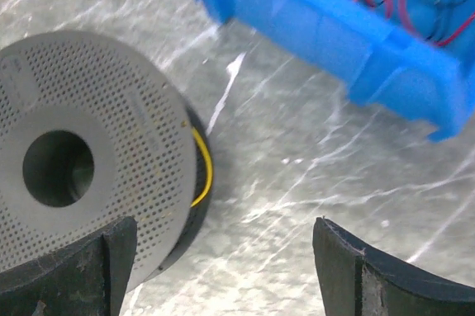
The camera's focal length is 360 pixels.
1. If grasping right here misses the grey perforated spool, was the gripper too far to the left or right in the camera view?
right
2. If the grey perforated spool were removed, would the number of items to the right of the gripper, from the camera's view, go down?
no
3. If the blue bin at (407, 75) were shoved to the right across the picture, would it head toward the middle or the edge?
the edge
